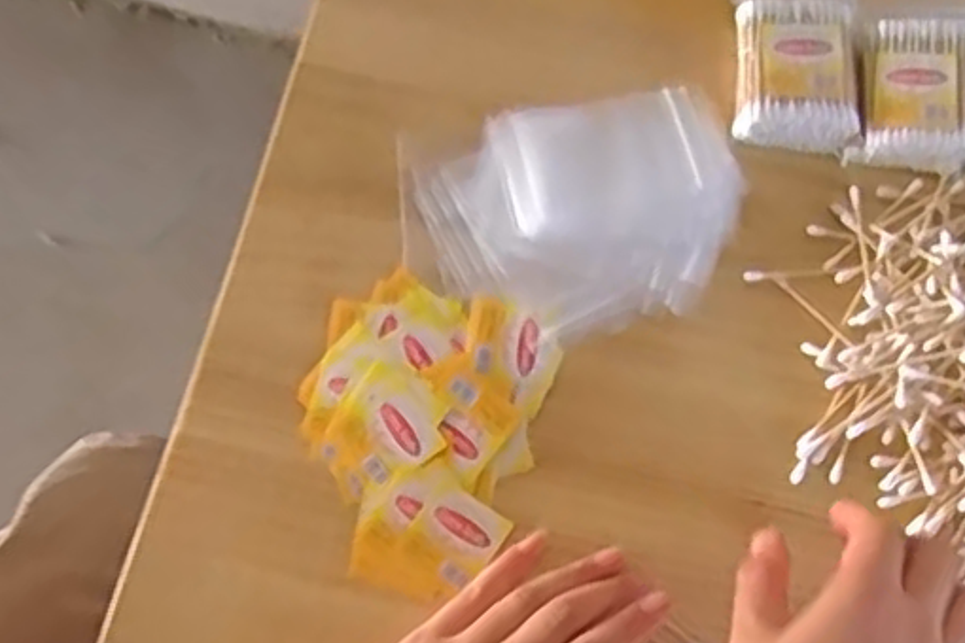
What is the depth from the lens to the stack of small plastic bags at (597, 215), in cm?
53.0
